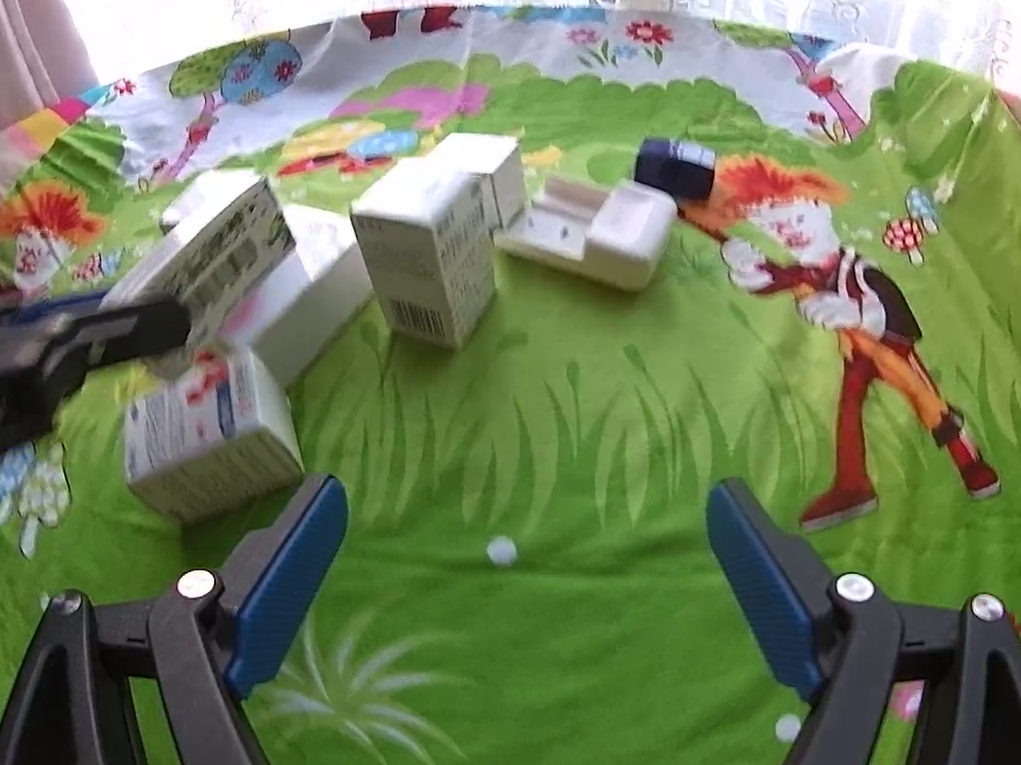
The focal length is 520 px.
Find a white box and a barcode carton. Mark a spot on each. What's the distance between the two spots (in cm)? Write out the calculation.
White box: pixel (419, 224), depth ≈ 18.1 cm
Barcode carton: pixel (223, 247), depth ≈ 14.7 cm
Difference in the image plane ≈ 6.2 cm
Depth difference = 18.1 - 14.7 = 3.4 cm
Total distance = √(difference in the image plane² + depth difference²) = √(6.2² + 3.4²) = 7.1 cm
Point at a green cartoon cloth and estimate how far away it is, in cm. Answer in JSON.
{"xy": [522, 692], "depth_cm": 13.8}
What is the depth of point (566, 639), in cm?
14.9
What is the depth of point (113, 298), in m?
0.126
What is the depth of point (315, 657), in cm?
14.4
